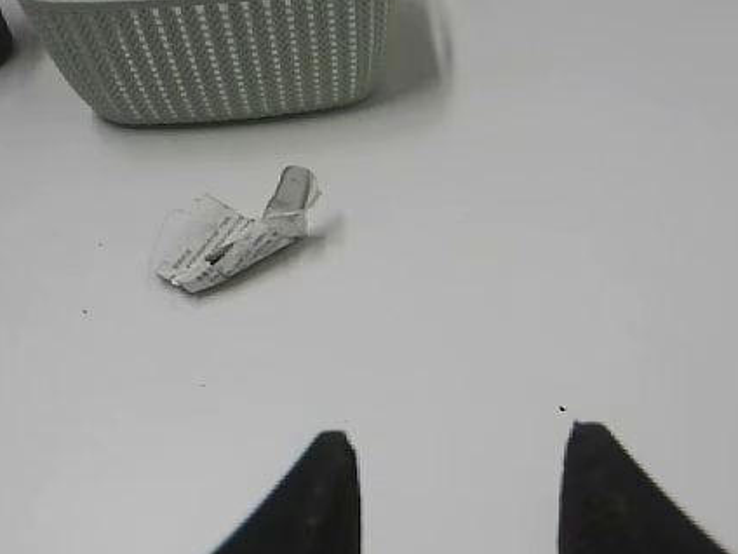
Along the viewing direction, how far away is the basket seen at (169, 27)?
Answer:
about 17.5 in
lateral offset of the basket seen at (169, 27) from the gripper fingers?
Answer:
left by 5.7 in
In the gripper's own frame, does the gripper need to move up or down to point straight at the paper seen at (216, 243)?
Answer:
down
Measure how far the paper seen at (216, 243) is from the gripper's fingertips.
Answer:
about 13.5 in
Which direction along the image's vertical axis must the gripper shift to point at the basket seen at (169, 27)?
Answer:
up
